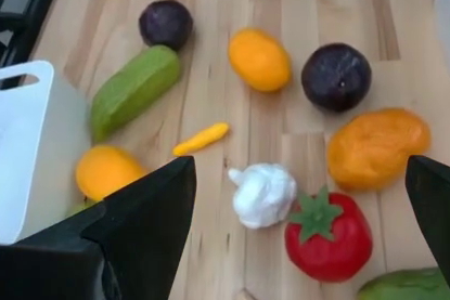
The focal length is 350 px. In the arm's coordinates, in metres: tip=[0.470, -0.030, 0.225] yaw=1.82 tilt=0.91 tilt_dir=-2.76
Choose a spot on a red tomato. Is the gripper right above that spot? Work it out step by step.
Red tomato: at (329, 235)
Going straight down, the gripper lands at: (324, 260)
Offset right in the picture ≈ 0.005 m
Offset up in the picture ≈ 0.015 m
Picture right, in the arm's axes = (cos(yaw), sin(yaw)) = (cos(1.82), sin(1.82)) = (-0.247, 0.969)
Picture up, in the arm's axes = (-sin(yaw), cos(yaw)) = (-0.969, -0.247)
Move = offset right × picture right + offset up × picture up = 0.005 × (-0.247, 0.969) + 0.015 × (-0.969, -0.247) = (-0.016, 0.001) m
New position = tip + move = (0.470, -0.030) + (-0.016, 0.001) = (0.454, -0.029) m
Length of the move = √((-0.016)² + 0.001²) = 0.016 m
Lined up (within 0.02 m)? 0.016 < 0.02, so yes
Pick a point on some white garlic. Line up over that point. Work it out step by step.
White garlic: at (264, 194)
Going straight down, the gripper lands at: (324, 260)
Offset right in the picture ≈ -0.046 m
Offset up in the picture ≈ 0.055 m
Picture right, in the arm's axes = (cos(yaw), sin(yaw)) = (cos(1.82), sin(1.82)) = (-0.247, 0.969)
Picture up, in the arm's axes = (-sin(yaw), cos(yaw)) = (-0.969, -0.247)
Move = offset right × picture right + offset up × picture up = -0.046 × (-0.247, 0.969) + 0.055 × (-0.969, -0.247) = (-0.042, -0.058) m
New position = tip + move = (0.470, -0.030) + (-0.042, -0.058) = (0.428, -0.088) m
Length of the move = √((-0.042)² + (-0.058)²) = 0.072 m
Lined up before the move (within 0.02 m)? 0.072 ≥ 0.02, so no
